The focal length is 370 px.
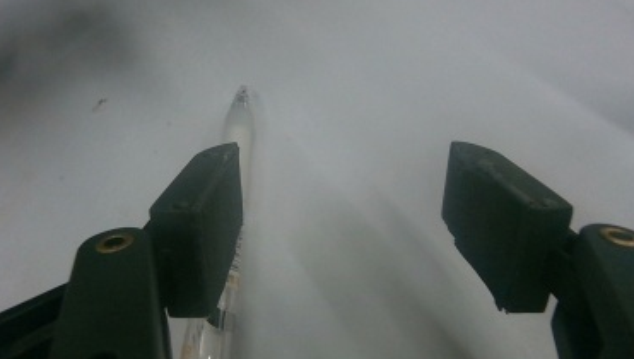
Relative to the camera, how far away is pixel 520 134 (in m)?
0.143

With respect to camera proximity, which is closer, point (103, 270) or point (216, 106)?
point (103, 270)

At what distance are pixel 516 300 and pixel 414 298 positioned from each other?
0.141ft

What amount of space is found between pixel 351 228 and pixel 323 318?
31 mm

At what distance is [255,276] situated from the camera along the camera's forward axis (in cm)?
12.3

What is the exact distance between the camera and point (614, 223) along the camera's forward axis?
0.401ft

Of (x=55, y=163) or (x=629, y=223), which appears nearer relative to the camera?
(x=629, y=223)

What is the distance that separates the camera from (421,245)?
124mm

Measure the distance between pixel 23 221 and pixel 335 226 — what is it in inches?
4.63

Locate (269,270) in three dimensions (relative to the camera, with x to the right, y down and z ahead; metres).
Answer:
(-0.016, 0.030, 0.123)

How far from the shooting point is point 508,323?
110mm

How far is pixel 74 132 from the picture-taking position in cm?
16.0

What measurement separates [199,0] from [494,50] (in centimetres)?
15.6

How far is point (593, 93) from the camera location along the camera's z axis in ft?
0.490

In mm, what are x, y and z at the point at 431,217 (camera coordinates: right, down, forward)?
(39, 13, 128)

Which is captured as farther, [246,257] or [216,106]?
[216,106]

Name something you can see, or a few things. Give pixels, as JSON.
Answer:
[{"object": "clear pen", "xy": [241, 130]}]

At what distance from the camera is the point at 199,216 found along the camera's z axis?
0.228ft
